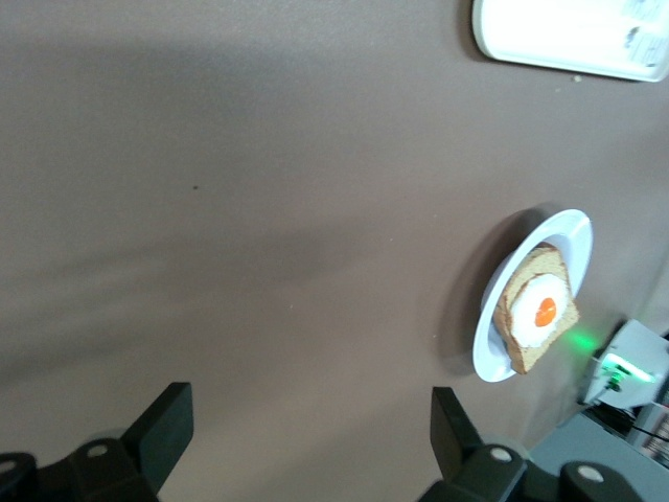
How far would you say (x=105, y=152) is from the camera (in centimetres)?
18.6

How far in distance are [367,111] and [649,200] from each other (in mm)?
639

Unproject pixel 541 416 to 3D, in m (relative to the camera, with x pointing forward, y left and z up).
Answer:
(0.789, -0.401, -0.317)

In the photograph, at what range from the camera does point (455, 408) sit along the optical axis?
0.132 metres

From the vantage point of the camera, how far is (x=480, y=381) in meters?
0.545

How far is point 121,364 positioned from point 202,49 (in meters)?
0.176

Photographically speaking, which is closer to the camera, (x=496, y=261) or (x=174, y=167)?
(x=174, y=167)

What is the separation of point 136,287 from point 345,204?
0.465 feet

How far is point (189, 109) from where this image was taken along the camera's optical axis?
20.0 centimetres

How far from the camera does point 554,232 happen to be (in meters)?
0.437

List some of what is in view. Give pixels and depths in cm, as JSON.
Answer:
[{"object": "plate", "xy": [570, 225], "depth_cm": 44.1}]

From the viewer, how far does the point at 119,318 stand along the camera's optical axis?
8.67 inches

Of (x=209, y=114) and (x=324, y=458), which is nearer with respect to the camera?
(x=209, y=114)

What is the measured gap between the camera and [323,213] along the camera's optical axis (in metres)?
0.275

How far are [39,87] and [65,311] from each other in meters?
0.105

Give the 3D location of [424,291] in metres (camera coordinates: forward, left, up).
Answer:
(0.383, -0.082, -0.034)

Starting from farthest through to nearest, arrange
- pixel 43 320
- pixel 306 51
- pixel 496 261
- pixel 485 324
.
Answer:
pixel 496 261 > pixel 485 324 > pixel 306 51 > pixel 43 320

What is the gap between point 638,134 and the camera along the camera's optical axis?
21.08 inches
